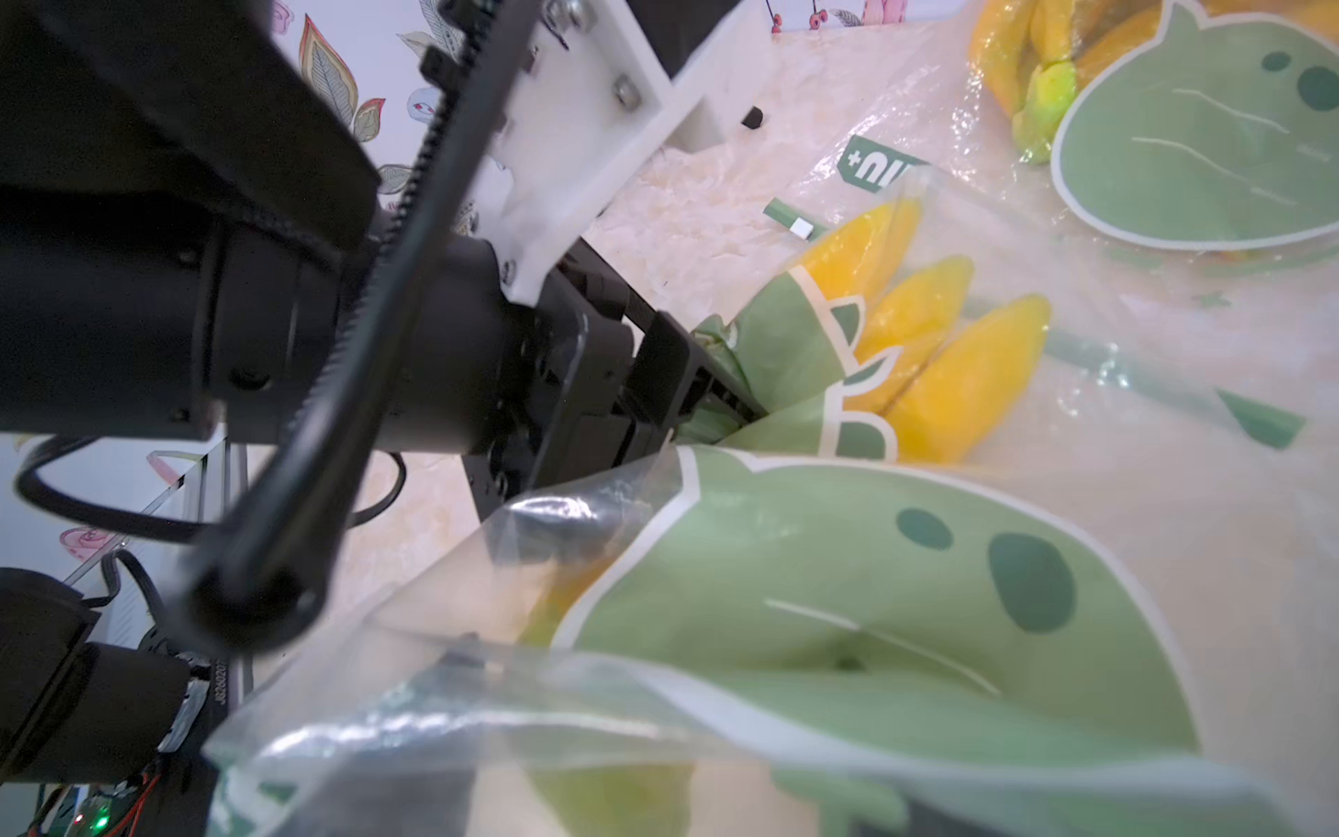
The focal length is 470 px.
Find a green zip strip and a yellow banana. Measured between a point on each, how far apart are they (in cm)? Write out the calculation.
Green zip strip: pixel (1146, 381), depth ≈ 19.1 cm
Yellow banana: pixel (959, 396), depth ≈ 15.4 cm
Difference in the image plane ≈ 10.0 cm
Depth difference = 19.1 - 15.4 = 3.7 cm
Distance = sqrt(difference in the image plane^2 + depth difference^2) = sqrt(10.0^2 + 3.7^2) = 10.7 cm
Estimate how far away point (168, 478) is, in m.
0.516
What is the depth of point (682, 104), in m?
0.100
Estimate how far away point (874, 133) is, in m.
0.358
